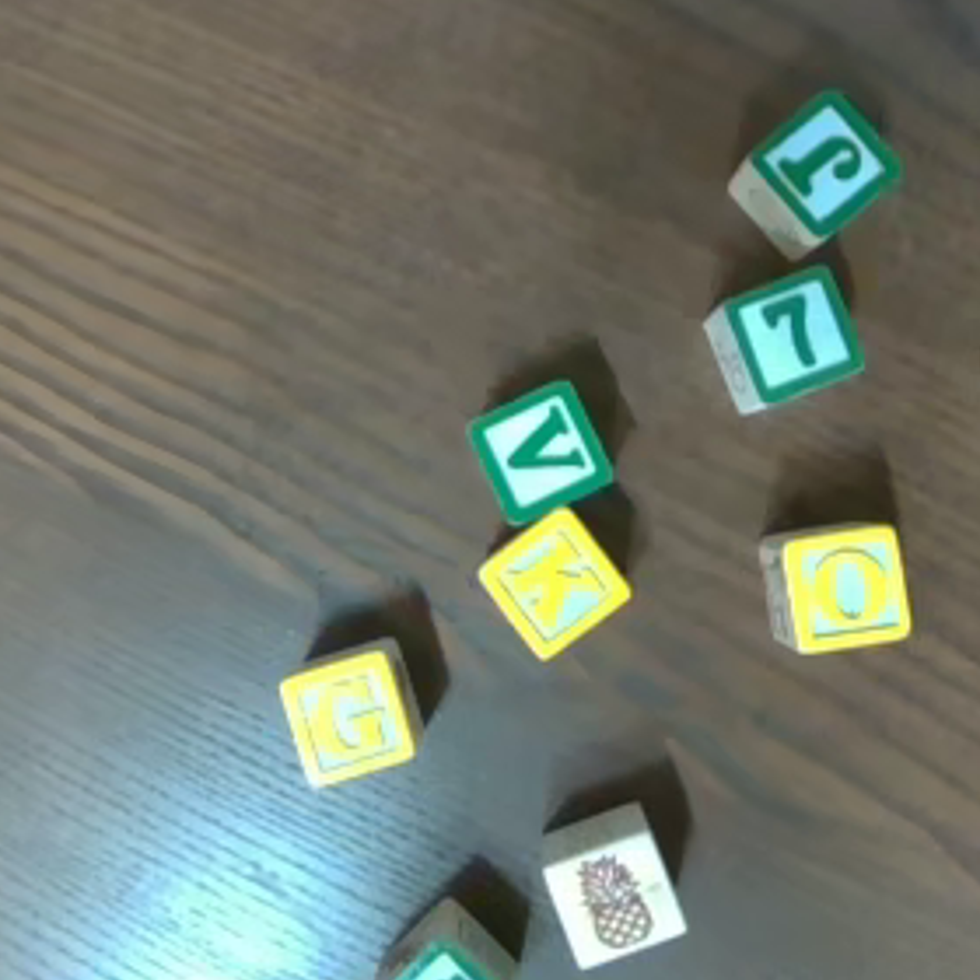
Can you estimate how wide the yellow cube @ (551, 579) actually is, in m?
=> Probably around 0.029 m.
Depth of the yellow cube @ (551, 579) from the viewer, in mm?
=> The yellow cube @ (551, 579) sits about 300 mm away.
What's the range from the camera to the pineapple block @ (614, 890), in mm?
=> Roughly 297 mm from the viewpoint.
